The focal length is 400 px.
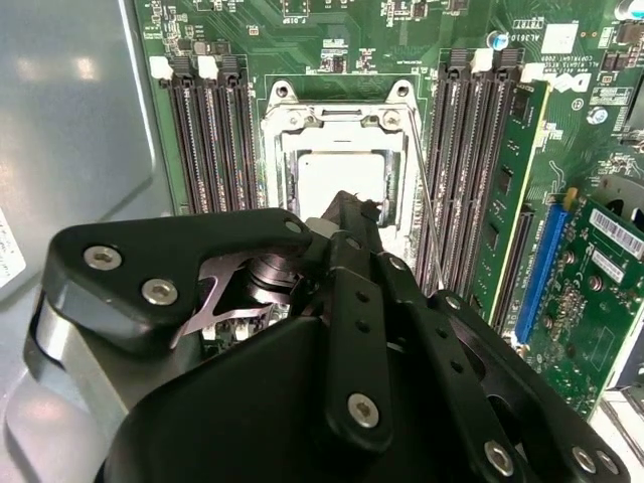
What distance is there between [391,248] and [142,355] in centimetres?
17.0

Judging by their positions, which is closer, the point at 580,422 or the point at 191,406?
the point at 191,406

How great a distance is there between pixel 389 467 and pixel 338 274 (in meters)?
0.048

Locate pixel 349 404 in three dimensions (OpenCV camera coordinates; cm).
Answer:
(0.5, 2.7, 6.4)

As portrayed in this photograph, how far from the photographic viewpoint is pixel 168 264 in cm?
8.0

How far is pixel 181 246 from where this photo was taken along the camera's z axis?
0.286 feet

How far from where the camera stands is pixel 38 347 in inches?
3.06

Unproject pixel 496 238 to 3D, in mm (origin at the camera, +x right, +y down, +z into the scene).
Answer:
(88, 0, 197)

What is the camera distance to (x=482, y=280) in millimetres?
216

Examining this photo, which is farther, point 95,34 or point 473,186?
point 473,186

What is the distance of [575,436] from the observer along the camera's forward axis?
3.26 inches

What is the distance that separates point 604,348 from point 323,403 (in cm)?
16.7

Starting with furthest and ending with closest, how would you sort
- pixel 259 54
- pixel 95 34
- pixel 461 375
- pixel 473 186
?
pixel 473 186 → pixel 259 54 → pixel 95 34 → pixel 461 375

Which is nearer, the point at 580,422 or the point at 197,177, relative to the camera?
the point at 580,422

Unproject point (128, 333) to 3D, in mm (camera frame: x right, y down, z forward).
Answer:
(-33, 16, 69)

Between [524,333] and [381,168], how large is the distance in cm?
13.9

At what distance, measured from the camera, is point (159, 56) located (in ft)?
0.599

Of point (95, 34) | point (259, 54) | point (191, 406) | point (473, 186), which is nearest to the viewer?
point (191, 406)

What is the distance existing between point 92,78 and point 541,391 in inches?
7.02

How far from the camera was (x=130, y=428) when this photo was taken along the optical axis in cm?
5.4

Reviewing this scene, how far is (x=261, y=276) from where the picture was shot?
0.113m

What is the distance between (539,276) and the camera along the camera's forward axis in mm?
224

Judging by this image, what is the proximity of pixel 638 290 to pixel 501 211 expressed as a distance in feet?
0.206
